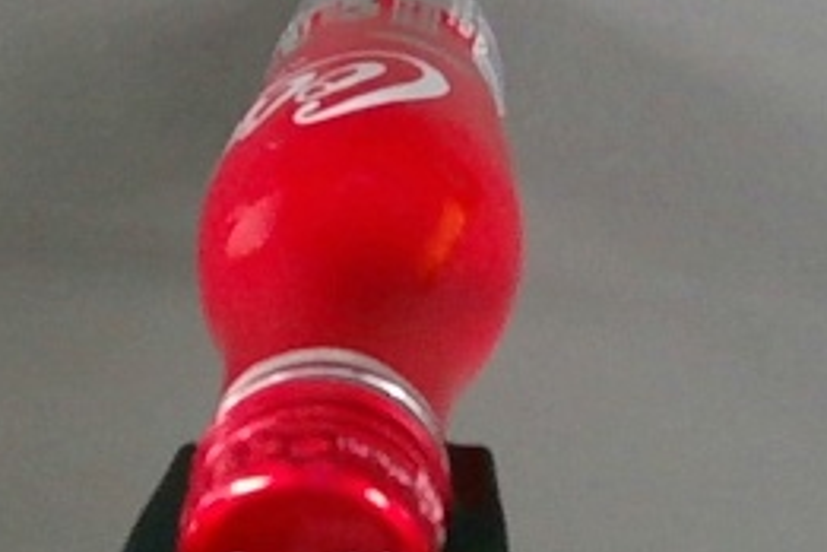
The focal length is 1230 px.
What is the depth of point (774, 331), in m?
0.353
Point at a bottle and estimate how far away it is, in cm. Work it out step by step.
Pixel: (359, 214)
Edges: (204, 307), (501, 327)
Span in pixels = √((501 − 204)² + (327 − 307)²) = 298 px
Real span ≈ 4.2 cm
Distance = focal length × real span / span in pixels = 1230 × 4.2 / 298 = 17.3 cm
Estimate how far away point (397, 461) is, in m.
0.120
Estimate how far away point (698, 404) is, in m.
0.362
